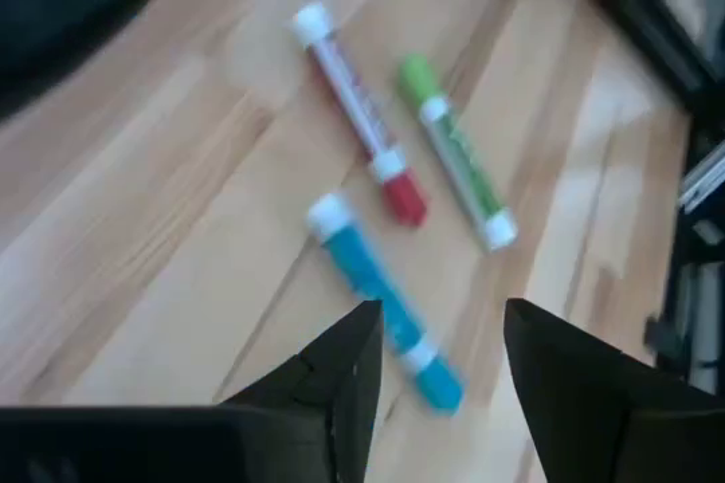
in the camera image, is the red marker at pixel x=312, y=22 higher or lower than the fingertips higher
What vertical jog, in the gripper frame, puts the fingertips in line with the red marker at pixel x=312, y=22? 86 mm up
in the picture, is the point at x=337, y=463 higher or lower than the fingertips lower
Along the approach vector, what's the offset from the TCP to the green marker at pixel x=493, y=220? 148 mm
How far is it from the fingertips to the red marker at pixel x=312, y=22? 176 mm
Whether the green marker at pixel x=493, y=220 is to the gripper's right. yes
